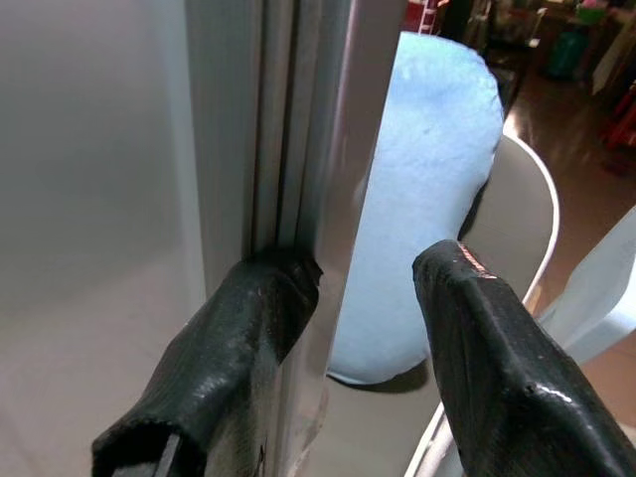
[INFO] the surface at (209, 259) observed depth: 10.7 cm
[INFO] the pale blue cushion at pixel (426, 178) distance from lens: 44.6 cm
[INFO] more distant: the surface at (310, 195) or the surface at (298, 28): The surface at (310, 195)
